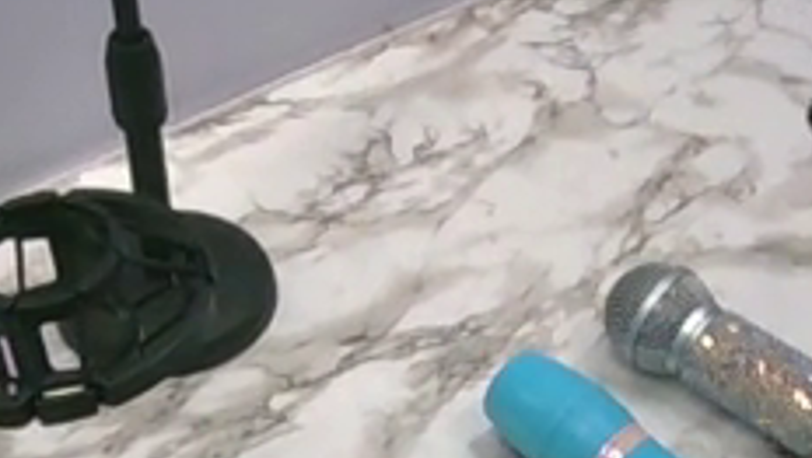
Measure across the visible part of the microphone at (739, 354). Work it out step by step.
Real span: about 3.9 cm
Endpoints: (708, 398), (759, 326)
Span in pixels = sqrt((759 - 708)^2 + (398 - 326)^2) = 88 px
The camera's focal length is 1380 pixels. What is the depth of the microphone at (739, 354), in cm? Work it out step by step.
Depth = focal length * real span / span in pixels = 1380 * 3.9 / 88 = 61.2 cm
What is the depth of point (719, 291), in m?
0.69
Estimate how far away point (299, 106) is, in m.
0.80
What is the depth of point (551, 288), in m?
0.69
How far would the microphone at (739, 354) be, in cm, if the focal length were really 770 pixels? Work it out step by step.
Depth = focal length * real span / span in pixels = 770 * 3.9 / 88 = 34.1 cm
